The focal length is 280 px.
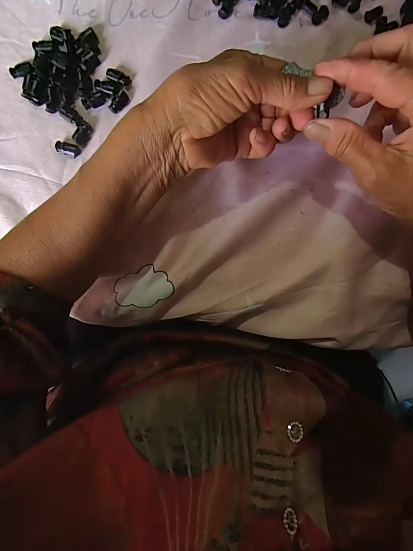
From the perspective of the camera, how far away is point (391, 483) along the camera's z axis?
0.168 meters

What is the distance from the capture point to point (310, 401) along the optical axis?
0.588 feet

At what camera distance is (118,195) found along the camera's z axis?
20.6 centimetres

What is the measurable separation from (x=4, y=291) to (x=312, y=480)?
0.781 ft

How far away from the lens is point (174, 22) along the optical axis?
0.854 feet

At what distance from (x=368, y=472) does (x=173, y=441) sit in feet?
0.401

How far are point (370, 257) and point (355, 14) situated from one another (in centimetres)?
22.2

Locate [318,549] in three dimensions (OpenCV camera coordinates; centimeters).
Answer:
(6.1, 15.0, 15.4)

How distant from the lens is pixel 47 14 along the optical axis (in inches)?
10.59

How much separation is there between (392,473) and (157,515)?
14.1cm

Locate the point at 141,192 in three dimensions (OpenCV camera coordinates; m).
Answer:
(-0.050, -0.064, 0.216)

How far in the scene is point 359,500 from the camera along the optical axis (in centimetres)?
16.7

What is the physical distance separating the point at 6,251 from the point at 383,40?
293 mm

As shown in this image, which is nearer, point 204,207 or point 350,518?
point 350,518

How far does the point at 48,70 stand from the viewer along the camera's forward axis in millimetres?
265

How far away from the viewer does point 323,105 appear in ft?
0.639

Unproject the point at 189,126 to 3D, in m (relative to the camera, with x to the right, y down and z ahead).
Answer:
(-0.012, -0.100, 0.189)

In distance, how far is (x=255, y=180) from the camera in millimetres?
262

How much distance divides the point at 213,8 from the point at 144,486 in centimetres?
37.2

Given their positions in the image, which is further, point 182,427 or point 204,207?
point 204,207

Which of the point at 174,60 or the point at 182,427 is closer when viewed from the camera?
the point at 182,427

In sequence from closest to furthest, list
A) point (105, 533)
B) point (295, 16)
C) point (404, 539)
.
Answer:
point (105, 533) < point (404, 539) < point (295, 16)

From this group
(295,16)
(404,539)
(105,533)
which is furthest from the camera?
(295,16)
